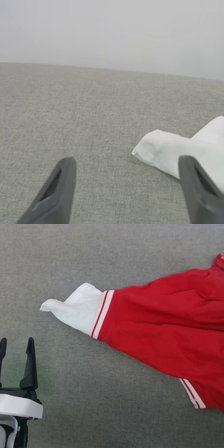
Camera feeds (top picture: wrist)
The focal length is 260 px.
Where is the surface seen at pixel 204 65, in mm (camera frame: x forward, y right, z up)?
(519, 187, 95)

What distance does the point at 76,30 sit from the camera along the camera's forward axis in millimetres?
512

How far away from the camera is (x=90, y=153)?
23.7 centimetres

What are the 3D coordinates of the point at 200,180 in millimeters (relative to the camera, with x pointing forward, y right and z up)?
(90, 32, -24)

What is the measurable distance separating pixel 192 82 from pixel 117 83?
4.21 inches

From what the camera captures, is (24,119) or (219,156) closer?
(219,156)

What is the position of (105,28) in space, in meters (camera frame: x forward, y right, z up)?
(0.504, -0.013, 0.157)

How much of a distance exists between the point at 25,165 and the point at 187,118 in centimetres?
17.3

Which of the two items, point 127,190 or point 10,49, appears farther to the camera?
point 10,49

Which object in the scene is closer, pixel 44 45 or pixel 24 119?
pixel 24 119

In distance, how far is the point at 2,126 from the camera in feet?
0.902

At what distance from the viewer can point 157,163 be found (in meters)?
0.214

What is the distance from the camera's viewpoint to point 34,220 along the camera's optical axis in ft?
0.238

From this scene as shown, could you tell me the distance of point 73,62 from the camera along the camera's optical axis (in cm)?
54.8

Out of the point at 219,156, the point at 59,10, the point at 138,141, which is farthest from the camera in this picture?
the point at 59,10

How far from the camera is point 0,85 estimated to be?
357mm

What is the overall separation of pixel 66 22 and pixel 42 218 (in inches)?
18.93

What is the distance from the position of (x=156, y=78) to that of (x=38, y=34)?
27.7 centimetres

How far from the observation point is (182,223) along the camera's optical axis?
17.8 centimetres

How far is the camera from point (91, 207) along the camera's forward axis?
0.190 meters

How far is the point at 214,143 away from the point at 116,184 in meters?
0.085

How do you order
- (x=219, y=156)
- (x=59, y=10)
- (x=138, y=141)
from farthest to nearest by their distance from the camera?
(x=59, y=10) → (x=138, y=141) → (x=219, y=156)

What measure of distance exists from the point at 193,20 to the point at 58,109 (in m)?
0.320
